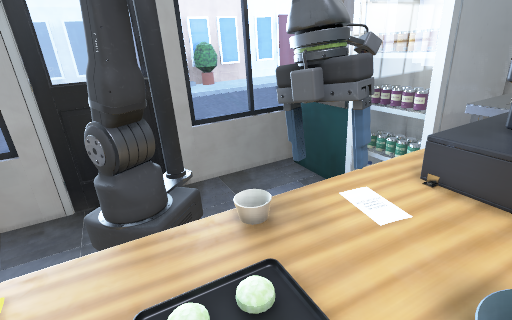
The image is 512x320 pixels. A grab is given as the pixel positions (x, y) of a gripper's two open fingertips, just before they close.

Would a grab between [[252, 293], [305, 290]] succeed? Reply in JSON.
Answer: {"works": false, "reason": "finger_hits_object"}

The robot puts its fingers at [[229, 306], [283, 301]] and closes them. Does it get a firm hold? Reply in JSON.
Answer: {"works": true}

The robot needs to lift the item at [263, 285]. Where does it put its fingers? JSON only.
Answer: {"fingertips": [[229, 304], [283, 298]]}

